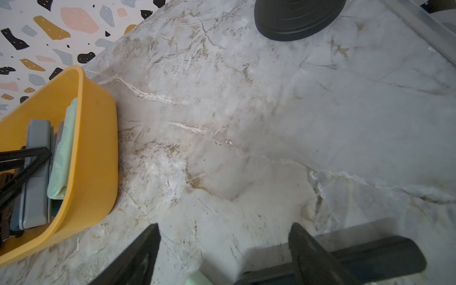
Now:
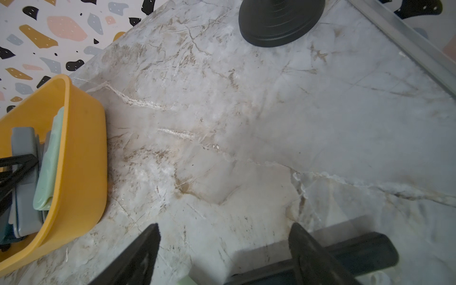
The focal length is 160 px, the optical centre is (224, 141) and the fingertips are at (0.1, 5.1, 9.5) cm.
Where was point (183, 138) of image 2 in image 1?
[195, 133]
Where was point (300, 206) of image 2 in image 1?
[317, 206]
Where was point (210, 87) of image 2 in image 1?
[223, 82]
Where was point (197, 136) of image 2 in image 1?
[210, 131]
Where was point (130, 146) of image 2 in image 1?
[141, 139]
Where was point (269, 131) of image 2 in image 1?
[285, 128]
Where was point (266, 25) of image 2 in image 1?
[283, 18]
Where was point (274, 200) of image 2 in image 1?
[289, 198]
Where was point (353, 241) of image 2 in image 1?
[374, 244]
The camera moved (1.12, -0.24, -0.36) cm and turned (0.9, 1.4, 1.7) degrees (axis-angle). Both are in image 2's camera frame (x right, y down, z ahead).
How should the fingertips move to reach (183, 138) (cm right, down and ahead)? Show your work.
In image 1: (195, 133)
Lens distortion: small
With the camera's turn undone = (195, 133) rotated by (-0.9, -1.4, -1.7) degrees = (191, 136)
Disparity in x = 191 − 183 = 8 px, too small to triangulate
Depth by eye ≈ 22.4 cm
Right of the camera = (x − centre x) × depth / focal length = (183 − 224) × 22.4 / 160 = -5.7 cm
Down from the camera = (y − centre y) × depth / focal length = (138 − 141) × 22.4 / 160 = -0.4 cm
Offset = (right, down, depth) − fingertips = (-5.7, -0.4, 22.4) − (0.1, 5.1, 9.5) = (-5.8, -5.5, 12.9) cm
Between the fingers? no
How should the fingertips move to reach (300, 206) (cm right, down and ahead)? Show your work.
In image 1: (317, 206)
Lens distortion: small
With the camera's turn undone = (317, 206) rotated by (-0.9, -1.4, -1.7) degrees = (314, 205)
Disparity in x = 314 − 300 = 14 px
Pixels from centre = 314 − 224 = 90 px
Depth = (focal length × move right − pixels from centre × move ahead) / disparity = (160 × 1.12 − 90 × (-0.36)) / 14 = (179.2 − (-32.4)) / 14 = 211.6 / 14 = 15.1 cm
Right of the camera ≈ 7.2 cm
Down from the camera ≈ 5.7 cm
Offset = (right, down, depth) − fingertips = (7.2, 5.7, 15.1) − (0.1, 5.1, 9.5) = (7.1, 0.6, 5.6) cm
Between the fingers? no
